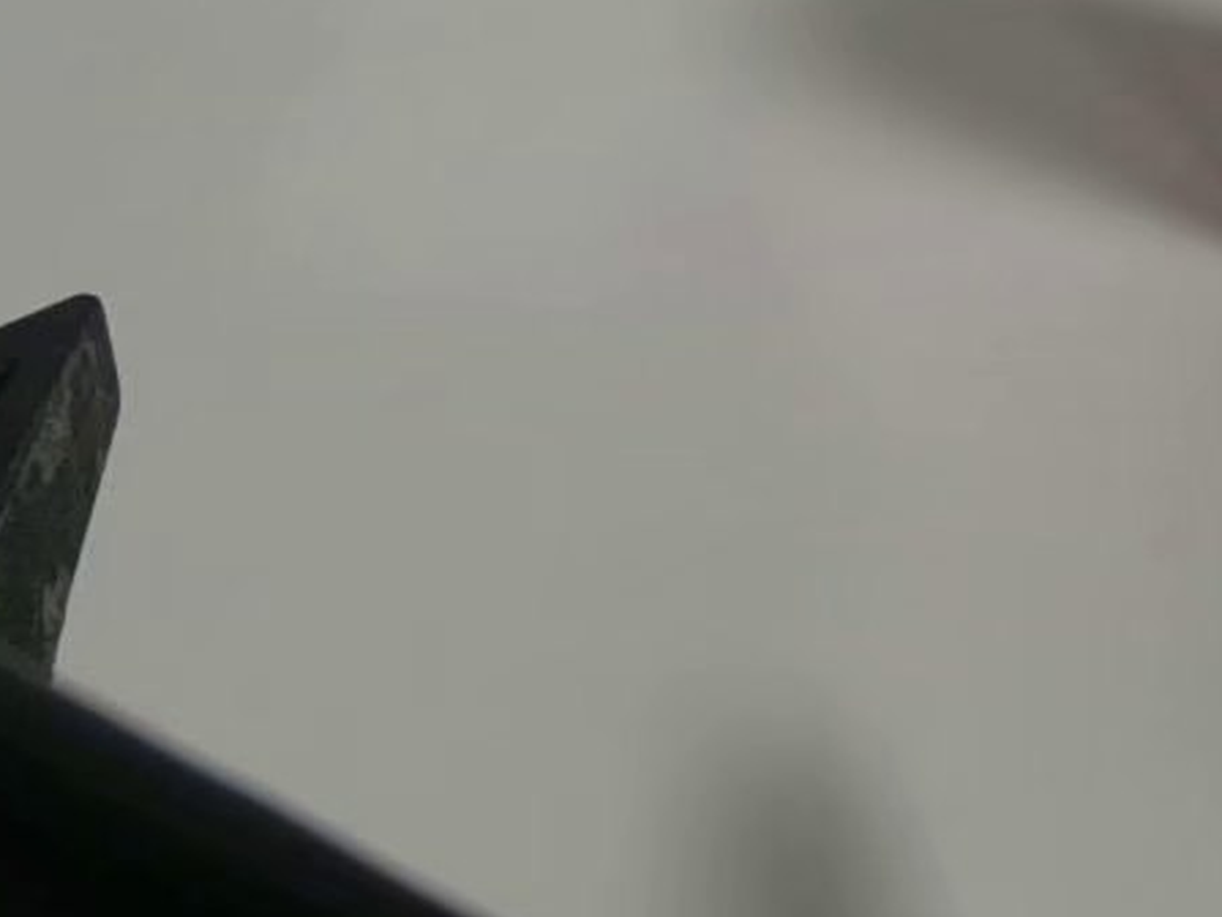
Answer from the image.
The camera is 17.5 cm above the table.
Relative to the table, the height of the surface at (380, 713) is 0.0 cm.
